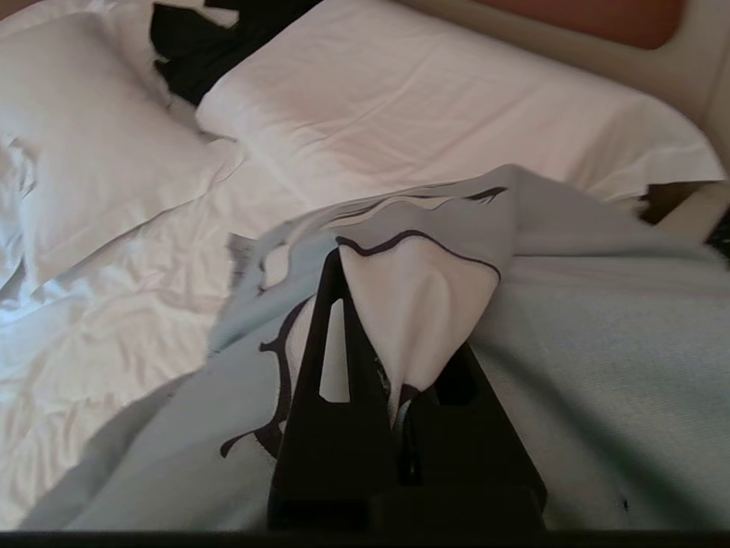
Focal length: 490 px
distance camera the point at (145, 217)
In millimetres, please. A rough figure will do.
984
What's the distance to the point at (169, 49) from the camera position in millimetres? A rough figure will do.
1247
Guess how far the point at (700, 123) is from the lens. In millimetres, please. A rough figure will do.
730
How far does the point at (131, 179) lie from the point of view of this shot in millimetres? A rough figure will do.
955
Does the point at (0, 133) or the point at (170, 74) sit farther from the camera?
point at (170, 74)
